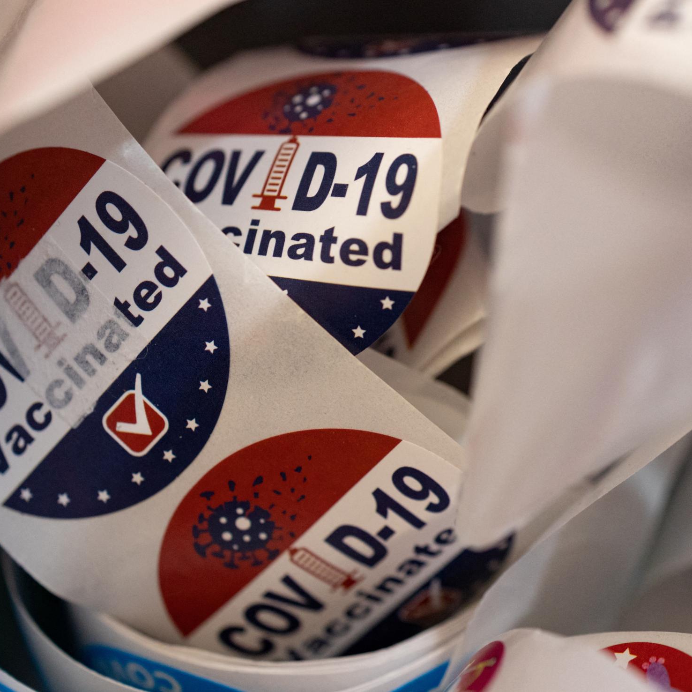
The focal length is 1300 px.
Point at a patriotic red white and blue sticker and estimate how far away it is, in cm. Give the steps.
Location: (65, 338)
Endpoints: (44, 148), (87, 513)
Span in pixels = √((87 − 44)² + (513 − 148)²) = 368 px
Actual span ≈ 5.0 cm
Depth = focal length × actual span / span in pixels = 1300 × 5.0 / 368 = 17.7 cm
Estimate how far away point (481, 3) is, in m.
0.257
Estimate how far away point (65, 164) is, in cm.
17.3
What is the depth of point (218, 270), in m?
0.169
